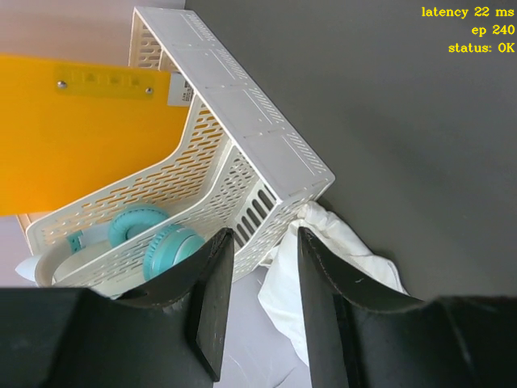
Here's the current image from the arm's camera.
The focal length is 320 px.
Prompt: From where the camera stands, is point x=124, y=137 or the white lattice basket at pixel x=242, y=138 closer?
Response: the white lattice basket at pixel x=242, y=138

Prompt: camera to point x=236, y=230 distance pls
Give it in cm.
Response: about 53.0 centimeters

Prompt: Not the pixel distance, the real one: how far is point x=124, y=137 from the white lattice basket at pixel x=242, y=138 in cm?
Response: about 17.0 centimeters

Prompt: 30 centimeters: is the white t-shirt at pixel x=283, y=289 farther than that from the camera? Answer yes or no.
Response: yes

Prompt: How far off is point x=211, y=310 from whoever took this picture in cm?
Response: about 9.1 centimeters

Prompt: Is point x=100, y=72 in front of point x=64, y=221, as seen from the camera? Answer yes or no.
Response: yes

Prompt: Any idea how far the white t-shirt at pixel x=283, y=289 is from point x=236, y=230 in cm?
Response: about 13.4 centimeters

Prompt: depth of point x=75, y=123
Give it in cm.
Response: about 36.1 centimeters

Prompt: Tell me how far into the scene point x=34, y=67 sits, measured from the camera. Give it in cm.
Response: about 30.4 centimeters

